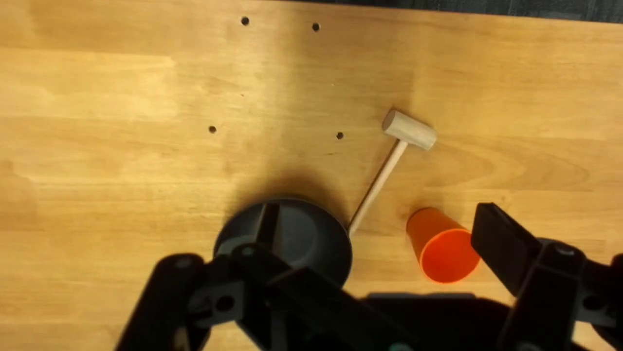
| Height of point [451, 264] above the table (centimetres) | 5.3 |
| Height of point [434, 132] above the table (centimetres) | 2.0 |
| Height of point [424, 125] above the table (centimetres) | 1.6 |
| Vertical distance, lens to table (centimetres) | 44.6 |
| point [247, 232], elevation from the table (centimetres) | 1.9 |
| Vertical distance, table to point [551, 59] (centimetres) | 0.0 |
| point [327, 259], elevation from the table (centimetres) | 2.0 |
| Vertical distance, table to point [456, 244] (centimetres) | 3.5 |
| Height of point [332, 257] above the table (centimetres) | 2.8 |
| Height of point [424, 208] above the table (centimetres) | 0.0 |
